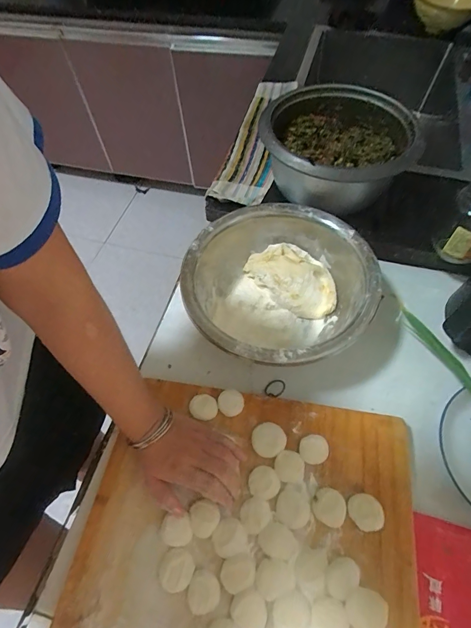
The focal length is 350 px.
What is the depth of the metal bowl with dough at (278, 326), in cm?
53.5
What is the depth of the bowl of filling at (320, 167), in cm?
59.3
